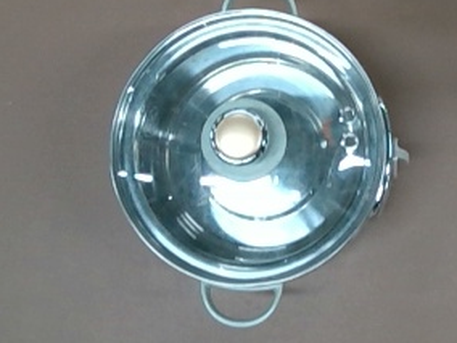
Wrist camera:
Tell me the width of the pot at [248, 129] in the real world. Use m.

It's about 0.246 m across.

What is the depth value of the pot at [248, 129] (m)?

Approximately 0.489 m.

